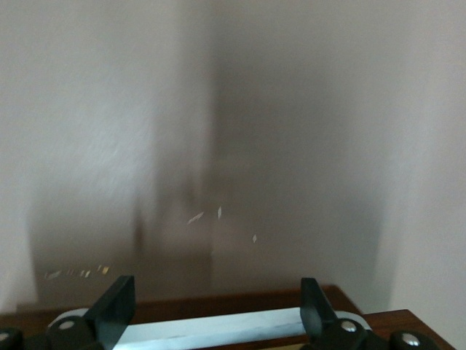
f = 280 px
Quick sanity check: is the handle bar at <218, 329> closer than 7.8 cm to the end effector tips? Yes.
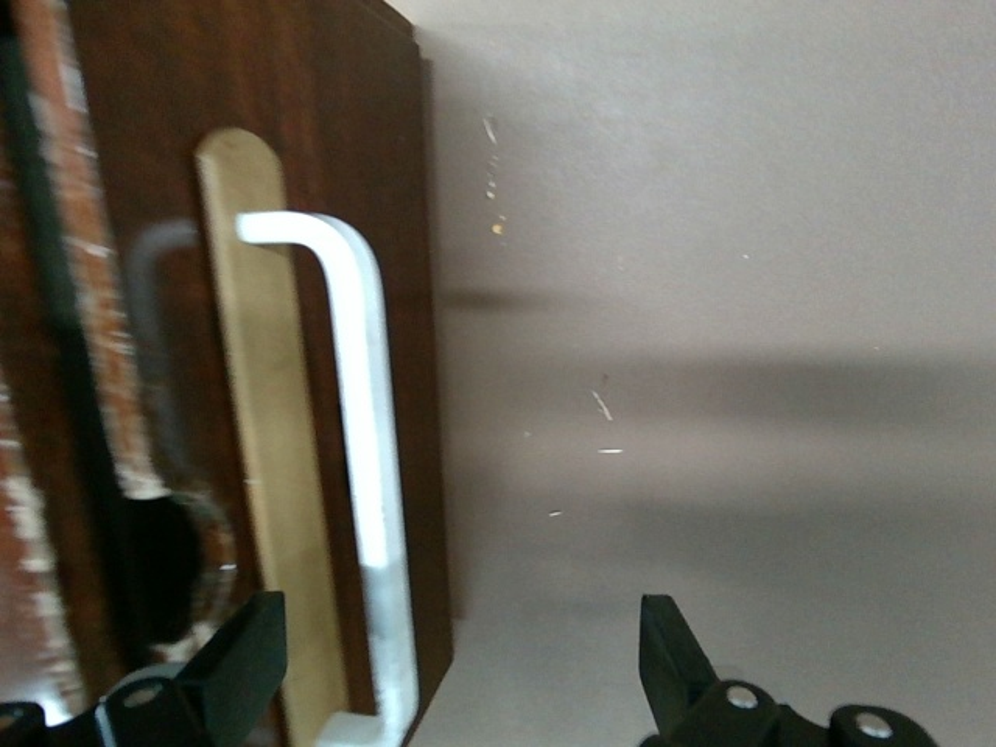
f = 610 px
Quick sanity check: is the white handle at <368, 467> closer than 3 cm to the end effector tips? No.
